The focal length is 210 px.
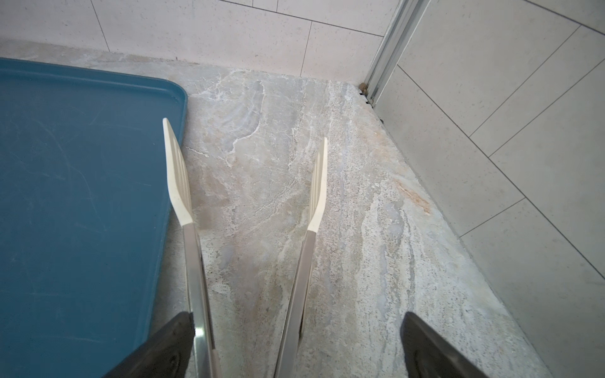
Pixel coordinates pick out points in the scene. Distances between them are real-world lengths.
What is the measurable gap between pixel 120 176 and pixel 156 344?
166 mm

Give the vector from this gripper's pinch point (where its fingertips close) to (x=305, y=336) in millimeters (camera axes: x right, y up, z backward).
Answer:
(11, -39, -58)

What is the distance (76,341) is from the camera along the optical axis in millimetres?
121

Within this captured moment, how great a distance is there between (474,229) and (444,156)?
4.23 inches

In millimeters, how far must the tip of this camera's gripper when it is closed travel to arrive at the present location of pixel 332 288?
91

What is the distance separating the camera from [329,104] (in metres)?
0.351

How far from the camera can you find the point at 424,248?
0.730ft

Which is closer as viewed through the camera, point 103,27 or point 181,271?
point 181,271

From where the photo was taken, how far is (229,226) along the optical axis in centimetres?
18.8

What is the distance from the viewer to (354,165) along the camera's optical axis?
0.900 feet

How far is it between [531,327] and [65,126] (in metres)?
0.524

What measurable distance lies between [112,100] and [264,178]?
0.618 ft

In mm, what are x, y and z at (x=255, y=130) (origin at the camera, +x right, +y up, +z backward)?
(-47, 87, -270)

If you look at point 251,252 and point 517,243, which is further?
point 517,243

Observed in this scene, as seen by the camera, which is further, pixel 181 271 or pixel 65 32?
pixel 65 32

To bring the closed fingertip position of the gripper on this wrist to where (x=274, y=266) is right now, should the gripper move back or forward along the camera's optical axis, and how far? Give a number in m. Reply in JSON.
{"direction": "forward", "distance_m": 0.082}

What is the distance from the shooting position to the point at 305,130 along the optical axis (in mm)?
294

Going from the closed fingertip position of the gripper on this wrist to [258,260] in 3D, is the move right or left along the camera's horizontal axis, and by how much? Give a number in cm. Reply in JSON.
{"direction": "left", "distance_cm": 2.6}

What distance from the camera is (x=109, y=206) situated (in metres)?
0.169

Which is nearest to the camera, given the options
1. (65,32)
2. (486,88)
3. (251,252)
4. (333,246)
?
(251,252)

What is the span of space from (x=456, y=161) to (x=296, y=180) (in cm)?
24.9

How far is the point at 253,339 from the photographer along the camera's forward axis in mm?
145

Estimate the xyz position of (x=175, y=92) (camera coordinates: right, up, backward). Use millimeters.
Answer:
(-144, 130, -264)

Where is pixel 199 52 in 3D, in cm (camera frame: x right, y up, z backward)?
(-15.3, 23.5, -35.2)

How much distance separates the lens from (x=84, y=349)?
120 mm

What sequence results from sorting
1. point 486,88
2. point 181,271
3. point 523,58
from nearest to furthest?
point 181,271 → point 523,58 → point 486,88

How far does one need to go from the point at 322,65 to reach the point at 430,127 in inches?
8.76
